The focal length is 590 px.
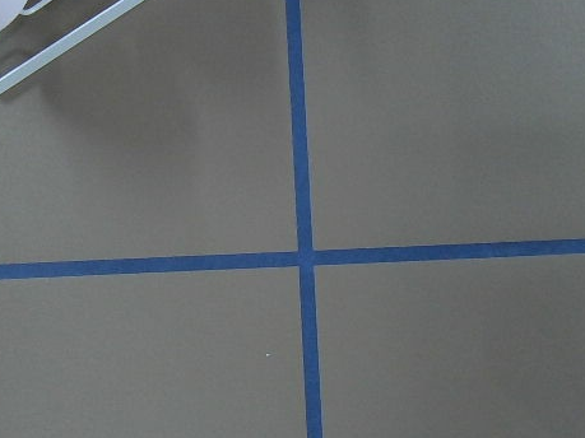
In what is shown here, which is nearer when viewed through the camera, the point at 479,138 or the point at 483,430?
the point at 483,430

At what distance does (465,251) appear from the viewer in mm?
397

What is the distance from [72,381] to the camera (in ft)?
1.24

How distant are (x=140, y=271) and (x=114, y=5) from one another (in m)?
0.18

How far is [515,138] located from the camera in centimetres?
40.9

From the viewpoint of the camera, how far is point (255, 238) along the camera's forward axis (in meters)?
0.39

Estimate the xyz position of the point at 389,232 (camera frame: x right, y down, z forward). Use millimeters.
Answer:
(64, 9, 397)

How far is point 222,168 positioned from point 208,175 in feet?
0.03

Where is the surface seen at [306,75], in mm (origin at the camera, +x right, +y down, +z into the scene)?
(9, -97, 410)

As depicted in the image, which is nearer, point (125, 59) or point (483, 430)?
point (483, 430)

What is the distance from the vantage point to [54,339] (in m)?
0.38

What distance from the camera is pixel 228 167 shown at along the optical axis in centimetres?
40.0

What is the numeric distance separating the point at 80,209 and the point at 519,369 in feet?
1.01

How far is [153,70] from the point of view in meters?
0.41

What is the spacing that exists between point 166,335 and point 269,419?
0.285ft

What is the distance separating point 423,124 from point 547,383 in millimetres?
189

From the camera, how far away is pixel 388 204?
0.40m

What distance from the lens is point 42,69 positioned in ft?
1.33

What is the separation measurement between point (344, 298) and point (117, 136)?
0.19m

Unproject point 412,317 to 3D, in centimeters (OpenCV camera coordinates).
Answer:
(7.8, 6.5, 39.0)
